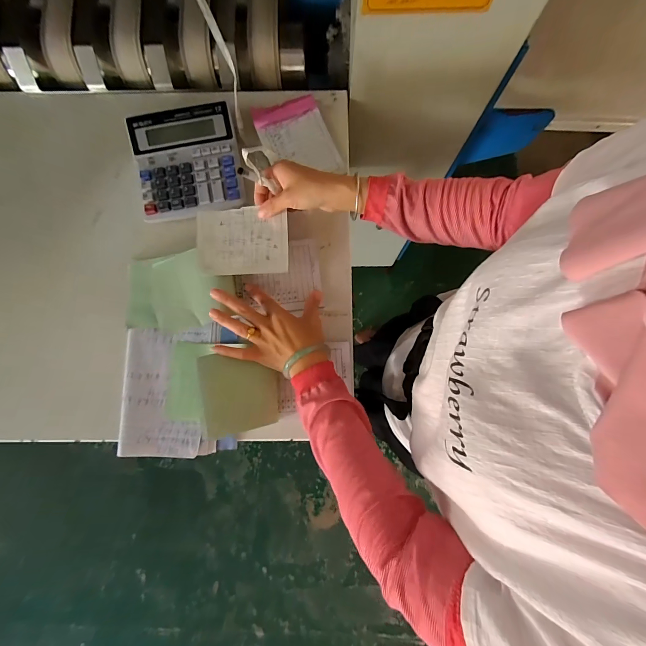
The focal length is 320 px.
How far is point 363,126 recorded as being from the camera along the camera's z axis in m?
0.59

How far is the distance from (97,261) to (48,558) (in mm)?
1202

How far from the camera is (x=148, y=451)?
44.3 cm

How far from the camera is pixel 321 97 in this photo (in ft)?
1.73

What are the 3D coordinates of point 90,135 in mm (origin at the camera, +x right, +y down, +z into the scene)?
(-378, -305, 521)

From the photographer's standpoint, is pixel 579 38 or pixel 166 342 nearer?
pixel 166 342

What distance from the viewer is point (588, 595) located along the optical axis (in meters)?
0.15

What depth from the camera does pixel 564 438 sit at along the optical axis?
0.574 ft

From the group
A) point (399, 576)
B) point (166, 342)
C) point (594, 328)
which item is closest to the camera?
point (594, 328)

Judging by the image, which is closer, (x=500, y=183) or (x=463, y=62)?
(x=500, y=183)

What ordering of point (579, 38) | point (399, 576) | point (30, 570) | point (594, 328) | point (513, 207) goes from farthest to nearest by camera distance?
point (30, 570)
point (579, 38)
point (513, 207)
point (399, 576)
point (594, 328)

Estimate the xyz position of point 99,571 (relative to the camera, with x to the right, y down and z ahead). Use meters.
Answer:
(-0.803, 0.894, 1.150)

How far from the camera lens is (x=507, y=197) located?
35.9 centimetres

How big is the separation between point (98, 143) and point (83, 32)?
229mm

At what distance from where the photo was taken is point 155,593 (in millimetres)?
1163

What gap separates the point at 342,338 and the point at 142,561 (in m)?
1.31

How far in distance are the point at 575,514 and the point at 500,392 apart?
7.5 cm

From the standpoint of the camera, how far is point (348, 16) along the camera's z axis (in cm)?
48.7

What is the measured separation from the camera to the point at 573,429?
174 millimetres

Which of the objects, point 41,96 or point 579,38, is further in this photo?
point 579,38

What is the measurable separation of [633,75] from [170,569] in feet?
6.89

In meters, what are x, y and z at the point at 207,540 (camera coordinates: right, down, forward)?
(-0.435, 0.822, 1.208)

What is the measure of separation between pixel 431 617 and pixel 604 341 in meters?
0.22
